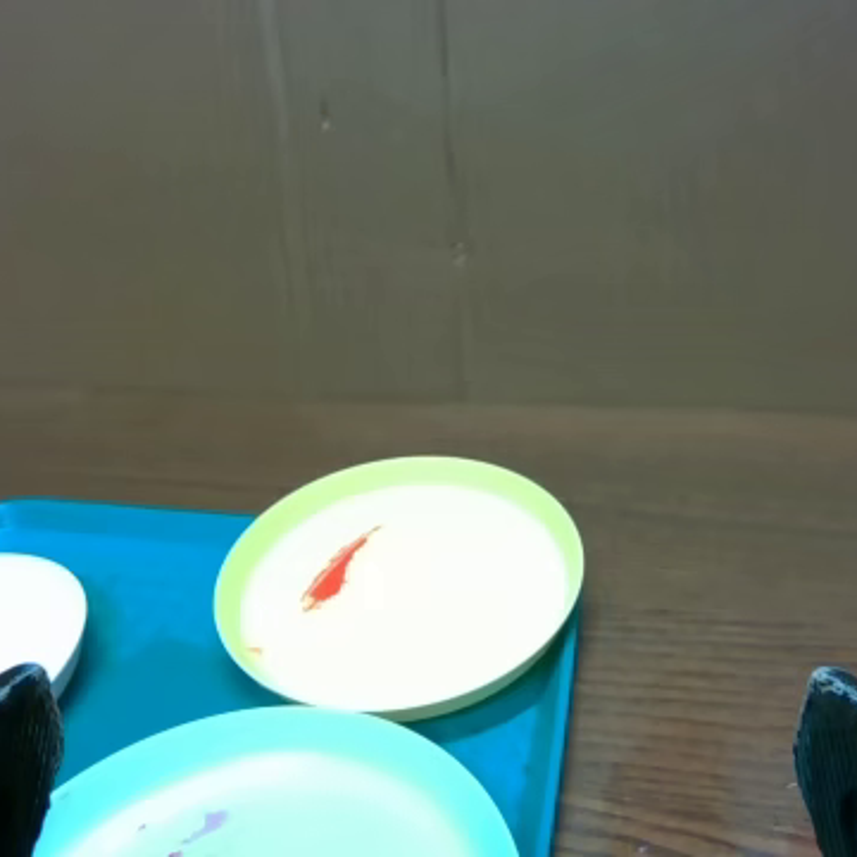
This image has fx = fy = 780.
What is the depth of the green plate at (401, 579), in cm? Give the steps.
Physical size: about 18.1 cm
Opposite edges: (217, 589), (579, 589)
Size in the image = 579 - 217 = 362 px
Distance = focal length * physical size / size in the image = 780 * 18.1 / 362 = 39.0 cm
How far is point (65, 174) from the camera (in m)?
0.68
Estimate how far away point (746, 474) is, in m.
0.51
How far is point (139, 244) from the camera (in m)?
0.69
